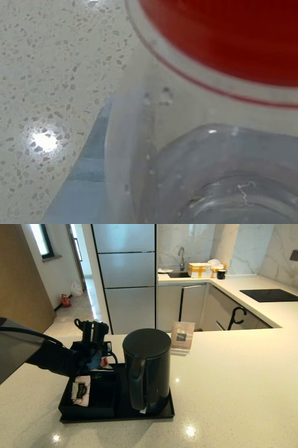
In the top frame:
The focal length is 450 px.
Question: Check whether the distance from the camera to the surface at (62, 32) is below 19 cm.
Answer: No

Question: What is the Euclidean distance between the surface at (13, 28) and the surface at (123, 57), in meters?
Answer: 0.084 m

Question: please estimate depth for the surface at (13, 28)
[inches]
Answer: 12.6 in

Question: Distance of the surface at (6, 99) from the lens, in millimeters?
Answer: 299 mm

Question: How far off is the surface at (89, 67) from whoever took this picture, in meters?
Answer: 0.296 m

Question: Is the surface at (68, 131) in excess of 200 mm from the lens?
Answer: Yes

